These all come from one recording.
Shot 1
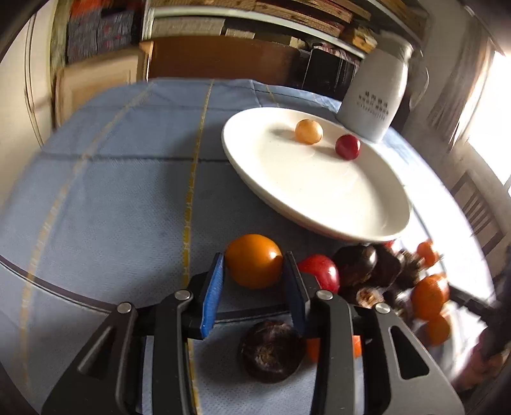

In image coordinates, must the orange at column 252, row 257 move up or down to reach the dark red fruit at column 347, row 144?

Up

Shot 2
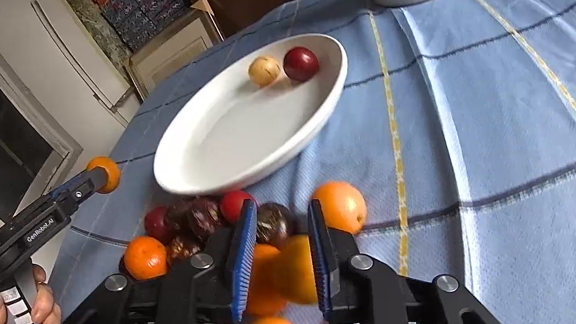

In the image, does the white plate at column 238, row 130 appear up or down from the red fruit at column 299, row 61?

Down

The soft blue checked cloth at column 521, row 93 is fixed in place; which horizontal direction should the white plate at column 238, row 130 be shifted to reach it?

Right

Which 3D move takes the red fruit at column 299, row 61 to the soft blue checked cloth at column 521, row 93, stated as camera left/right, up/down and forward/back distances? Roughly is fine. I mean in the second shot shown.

Right: 17cm / down: 5cm / back: 15cm

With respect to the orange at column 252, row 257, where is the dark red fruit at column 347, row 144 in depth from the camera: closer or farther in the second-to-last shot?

Farther

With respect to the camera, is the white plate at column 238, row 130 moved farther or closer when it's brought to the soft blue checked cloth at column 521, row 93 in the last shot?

Closer

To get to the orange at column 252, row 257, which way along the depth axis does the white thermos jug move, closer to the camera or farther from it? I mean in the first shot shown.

Closer

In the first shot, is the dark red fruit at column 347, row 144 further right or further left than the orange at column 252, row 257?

Right

